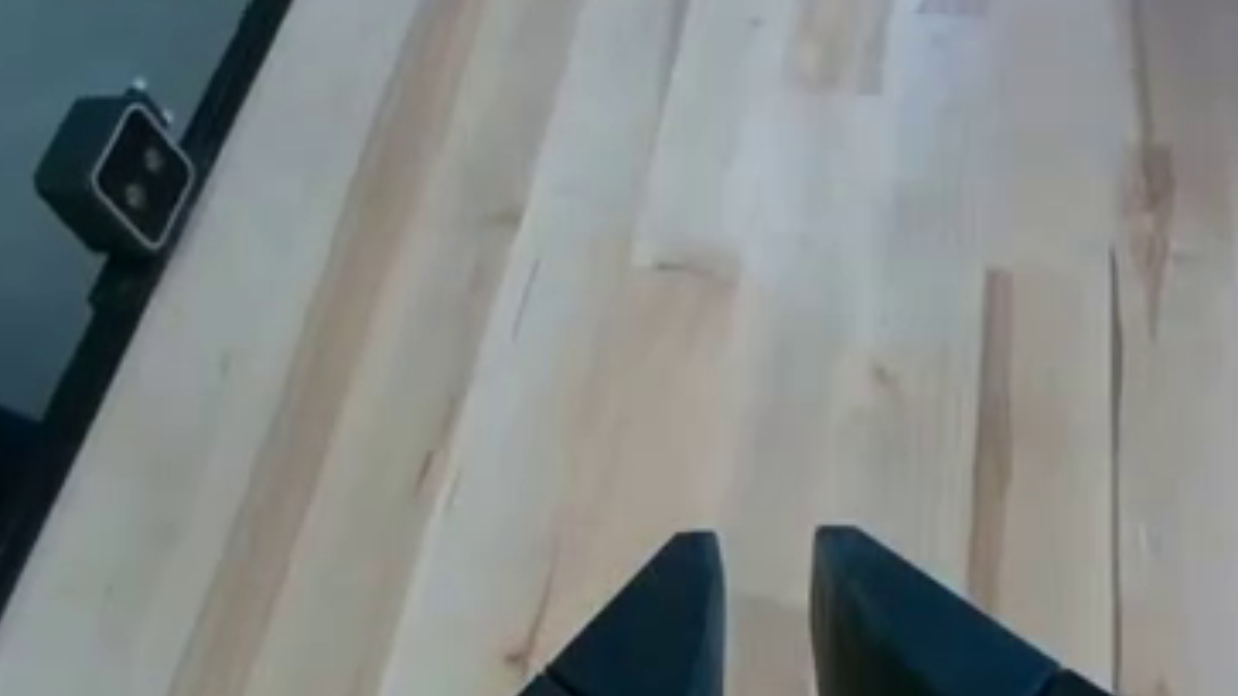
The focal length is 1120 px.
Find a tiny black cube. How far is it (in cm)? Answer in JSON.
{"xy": [114, 175], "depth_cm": 40.9}
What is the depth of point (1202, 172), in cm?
41.5
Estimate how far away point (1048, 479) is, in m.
0.36
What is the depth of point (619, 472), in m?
0.38
